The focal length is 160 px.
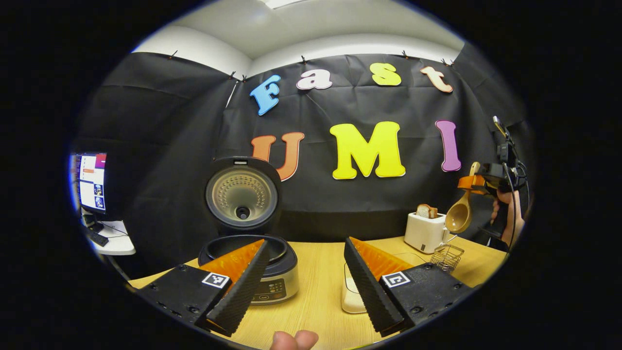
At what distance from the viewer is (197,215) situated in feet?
2.38

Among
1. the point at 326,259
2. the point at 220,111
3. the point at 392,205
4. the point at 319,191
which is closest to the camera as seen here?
the point at 326,259

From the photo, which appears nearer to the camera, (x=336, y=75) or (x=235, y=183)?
(x=235, y=183)

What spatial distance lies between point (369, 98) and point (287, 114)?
0.48 metres

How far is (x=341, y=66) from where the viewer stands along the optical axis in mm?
727

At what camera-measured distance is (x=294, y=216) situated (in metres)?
0.71

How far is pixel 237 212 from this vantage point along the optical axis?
0.39 meters

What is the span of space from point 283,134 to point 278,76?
1.909ft

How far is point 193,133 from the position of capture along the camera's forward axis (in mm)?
730

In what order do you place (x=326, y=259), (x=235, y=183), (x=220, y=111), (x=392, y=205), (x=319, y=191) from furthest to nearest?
1. (x=220, y=111)
2. (x=319, y=191)
3. (x=392, y=205)
4. (x=326, y=259)
5. (x=235, y=183)

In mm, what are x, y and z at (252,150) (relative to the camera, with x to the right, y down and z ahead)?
(-354, -185, 883)

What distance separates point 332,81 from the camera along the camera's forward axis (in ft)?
2.43

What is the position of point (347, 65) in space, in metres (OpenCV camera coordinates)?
(0.236, -0.804, 0.712)

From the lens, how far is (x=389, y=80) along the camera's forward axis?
23.70 inches

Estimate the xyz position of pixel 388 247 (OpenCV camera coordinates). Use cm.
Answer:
(32.8, 33.3, 51.6)

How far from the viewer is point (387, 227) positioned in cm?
60.9

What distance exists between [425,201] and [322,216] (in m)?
0.49

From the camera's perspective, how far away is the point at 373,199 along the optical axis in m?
0.62

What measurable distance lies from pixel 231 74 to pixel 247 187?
127.3 cm

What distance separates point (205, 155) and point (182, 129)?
260 mm

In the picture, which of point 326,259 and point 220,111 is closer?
point 326,259

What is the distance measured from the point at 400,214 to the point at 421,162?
279 millimetres

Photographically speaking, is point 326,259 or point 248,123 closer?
point 326,259
